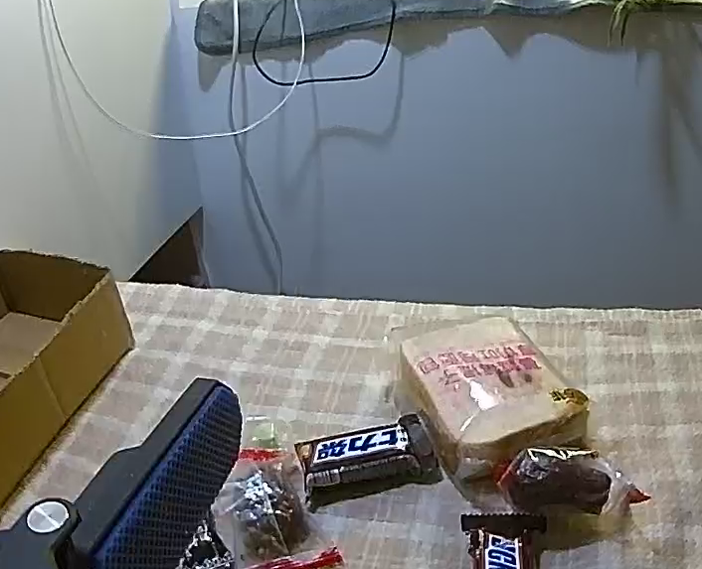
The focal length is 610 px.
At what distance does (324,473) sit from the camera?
0.32 meters

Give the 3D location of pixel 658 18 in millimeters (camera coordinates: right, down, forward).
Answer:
(373, -331, 637)

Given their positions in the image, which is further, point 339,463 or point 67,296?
point 67,296

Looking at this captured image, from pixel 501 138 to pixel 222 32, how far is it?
1.385 feet

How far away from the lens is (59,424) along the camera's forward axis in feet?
1.24

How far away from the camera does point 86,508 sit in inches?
3.22

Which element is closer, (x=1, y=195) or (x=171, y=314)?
(x=171, y=314)

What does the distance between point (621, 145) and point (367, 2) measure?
1.277 feet

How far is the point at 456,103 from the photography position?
779mm

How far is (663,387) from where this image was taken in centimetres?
35.6

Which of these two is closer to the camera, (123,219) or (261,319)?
(261,319)

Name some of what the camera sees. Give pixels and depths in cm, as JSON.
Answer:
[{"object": "bagged bread slice", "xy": [486, 383], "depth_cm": 34.1}]

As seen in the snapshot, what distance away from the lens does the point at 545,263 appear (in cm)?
86.0

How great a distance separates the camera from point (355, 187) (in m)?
0.89

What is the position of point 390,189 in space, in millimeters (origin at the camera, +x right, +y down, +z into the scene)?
(56, -137, 874)

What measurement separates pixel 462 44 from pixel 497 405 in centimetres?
55.7

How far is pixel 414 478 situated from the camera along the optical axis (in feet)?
1.10

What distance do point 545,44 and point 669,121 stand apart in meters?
0.20
